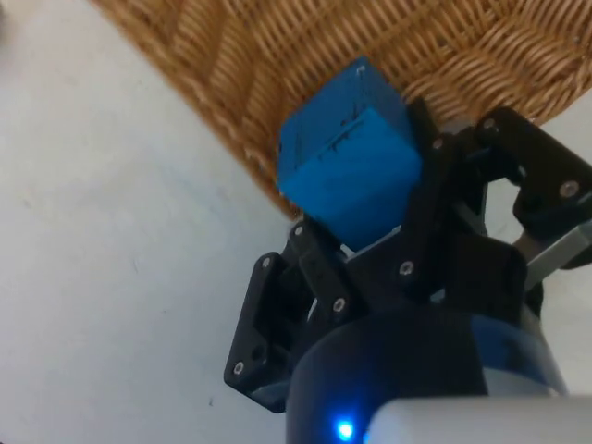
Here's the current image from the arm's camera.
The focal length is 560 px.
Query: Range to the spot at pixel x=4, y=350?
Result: 48.4 cm from the camera.
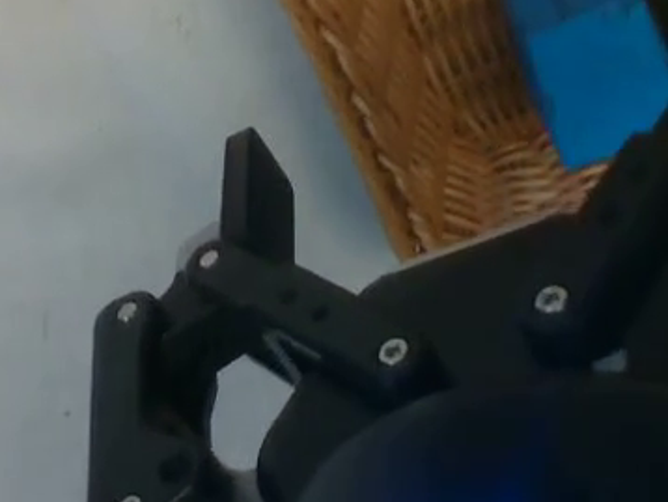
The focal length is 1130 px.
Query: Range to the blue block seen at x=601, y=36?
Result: 32.1 cm from the camera.
